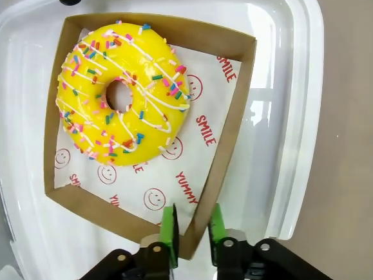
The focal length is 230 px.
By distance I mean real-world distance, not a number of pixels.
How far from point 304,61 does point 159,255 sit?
0.126m

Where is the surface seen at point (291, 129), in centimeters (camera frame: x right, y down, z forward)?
(6.0, -0.7, 12.5)

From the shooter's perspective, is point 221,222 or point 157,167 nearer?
point 221,222

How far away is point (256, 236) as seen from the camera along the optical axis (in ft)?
0.508

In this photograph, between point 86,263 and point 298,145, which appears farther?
point 86,263

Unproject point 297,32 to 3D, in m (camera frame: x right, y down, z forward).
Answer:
(0.064, -0.062, 0.114)

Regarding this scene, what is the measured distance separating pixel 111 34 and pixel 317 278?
0.532 feet

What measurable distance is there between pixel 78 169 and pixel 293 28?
194mm

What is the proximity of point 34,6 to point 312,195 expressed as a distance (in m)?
0.277

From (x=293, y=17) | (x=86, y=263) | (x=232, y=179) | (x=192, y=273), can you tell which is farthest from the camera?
(x=86, y=263)

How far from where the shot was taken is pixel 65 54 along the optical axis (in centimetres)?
14.9

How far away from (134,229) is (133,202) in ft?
0.074

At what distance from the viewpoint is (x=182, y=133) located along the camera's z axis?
0.160 metres

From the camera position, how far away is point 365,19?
0.388 feet

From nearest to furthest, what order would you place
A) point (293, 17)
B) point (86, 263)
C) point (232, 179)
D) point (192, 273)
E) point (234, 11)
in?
point (293, 17), point (234, 11), point (232, 179), point (192, 273), point (86, 263)

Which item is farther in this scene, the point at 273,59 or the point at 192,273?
the point at 192,273

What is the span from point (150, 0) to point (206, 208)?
0.481ft

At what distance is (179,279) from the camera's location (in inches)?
7.43

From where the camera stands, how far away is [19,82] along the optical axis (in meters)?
0.191

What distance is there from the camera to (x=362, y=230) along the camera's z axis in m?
0.148

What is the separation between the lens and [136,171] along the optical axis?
0.175 meters

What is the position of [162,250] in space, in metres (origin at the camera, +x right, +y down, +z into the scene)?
(-0.011, 0.050, 0.098)

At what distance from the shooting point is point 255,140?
150 millimetres
